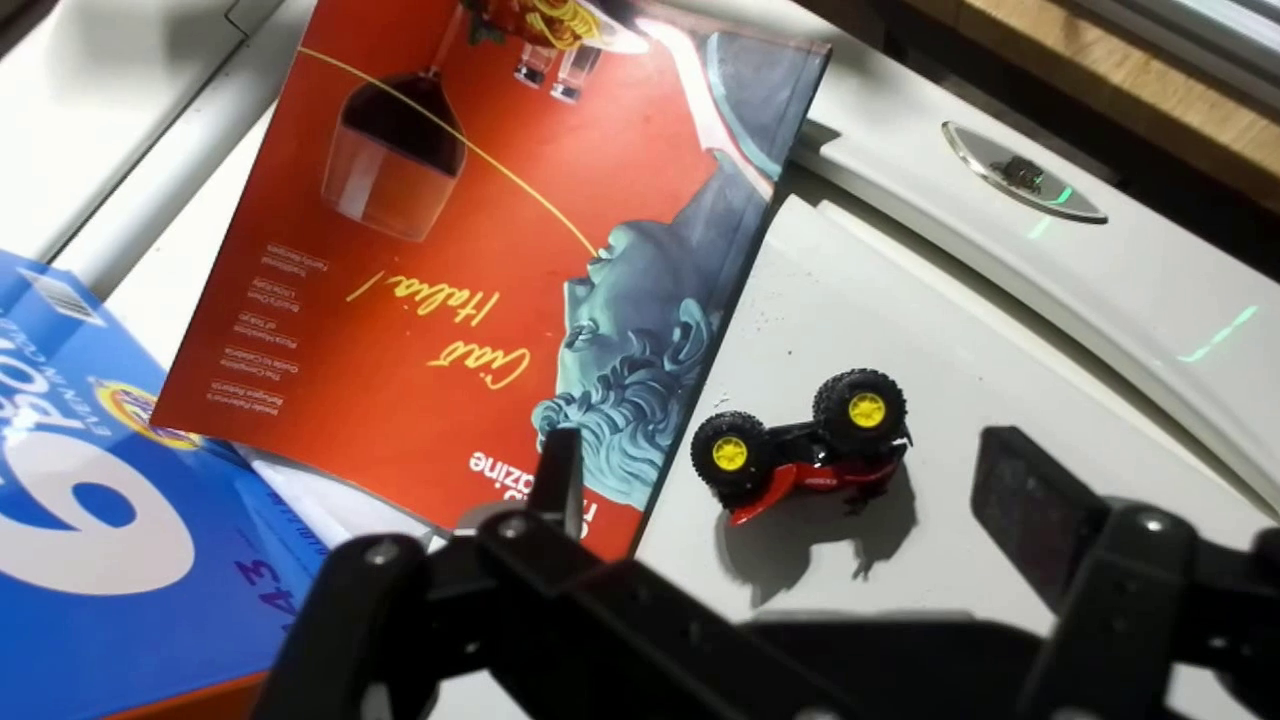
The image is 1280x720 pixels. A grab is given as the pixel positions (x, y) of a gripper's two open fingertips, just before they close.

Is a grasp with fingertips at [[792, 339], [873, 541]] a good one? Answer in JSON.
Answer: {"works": true}

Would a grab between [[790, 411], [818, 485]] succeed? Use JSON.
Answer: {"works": false, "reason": "slips"}

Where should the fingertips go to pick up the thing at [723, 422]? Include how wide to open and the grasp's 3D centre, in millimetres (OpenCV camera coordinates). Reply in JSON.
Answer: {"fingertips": [[695, 407], [905, 490]], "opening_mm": 89, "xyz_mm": [62, 34, 298]}

